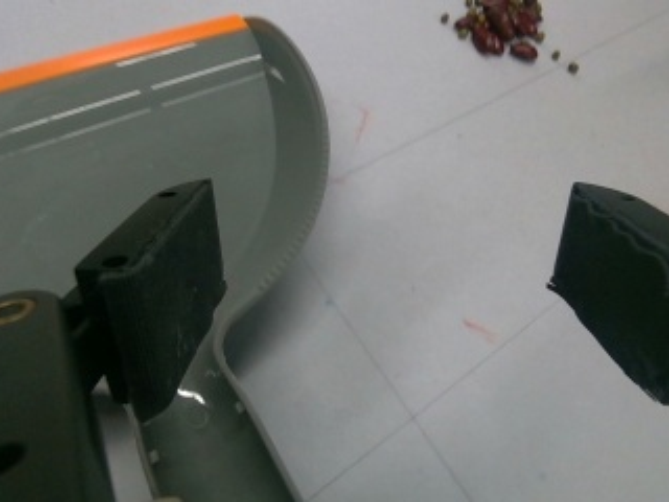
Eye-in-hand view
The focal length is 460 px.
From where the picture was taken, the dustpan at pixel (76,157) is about 7.1 in away.
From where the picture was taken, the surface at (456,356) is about 6.4 in away.
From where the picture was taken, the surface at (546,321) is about 6.7 in away.
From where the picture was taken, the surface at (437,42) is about 9.0 in away.
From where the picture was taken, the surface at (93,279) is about 2.8 in away.
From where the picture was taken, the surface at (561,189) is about 7.8 in away.
